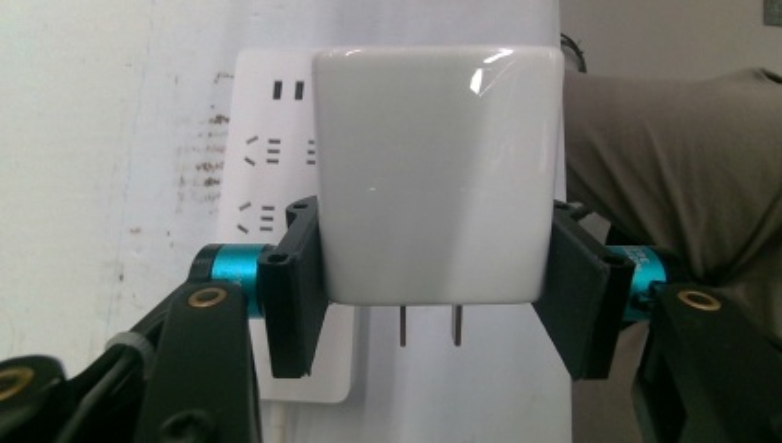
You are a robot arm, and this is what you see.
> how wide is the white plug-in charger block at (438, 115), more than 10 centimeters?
nope
